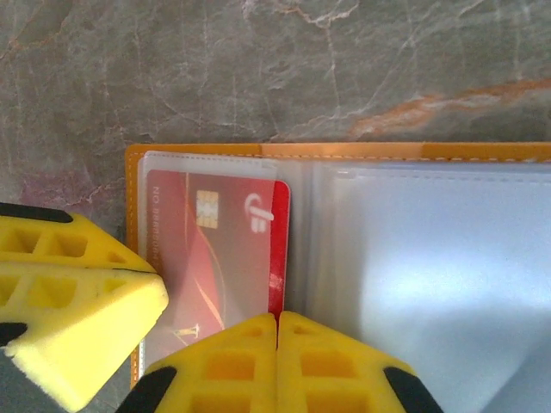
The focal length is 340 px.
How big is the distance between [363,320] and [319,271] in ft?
0.05

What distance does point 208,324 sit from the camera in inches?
4.10

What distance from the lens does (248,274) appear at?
0.309 ft

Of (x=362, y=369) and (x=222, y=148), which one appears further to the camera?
(x=222, y=148)

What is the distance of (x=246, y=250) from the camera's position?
9.4 centimetres

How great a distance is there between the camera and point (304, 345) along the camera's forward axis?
7.2 cm

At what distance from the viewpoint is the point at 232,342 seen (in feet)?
0.24

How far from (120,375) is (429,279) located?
146mm

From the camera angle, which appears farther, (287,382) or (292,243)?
(292,243)

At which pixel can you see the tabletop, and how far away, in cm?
[258, 69], 9.7 cm

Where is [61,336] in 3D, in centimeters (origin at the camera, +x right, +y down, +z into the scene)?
(-5.3, 3.2, 8.1)

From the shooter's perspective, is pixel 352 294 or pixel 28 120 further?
pixel 28 120

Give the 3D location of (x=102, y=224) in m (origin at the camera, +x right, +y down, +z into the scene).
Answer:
(-0.077, 0.009, 0.147)

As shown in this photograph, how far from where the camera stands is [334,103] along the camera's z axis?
86 mm

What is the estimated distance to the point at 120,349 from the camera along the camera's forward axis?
0.10 meters

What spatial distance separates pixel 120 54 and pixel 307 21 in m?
0.08

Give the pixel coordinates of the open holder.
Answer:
(387, 152)

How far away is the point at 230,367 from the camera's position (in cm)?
7.2

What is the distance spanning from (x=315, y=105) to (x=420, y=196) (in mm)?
36
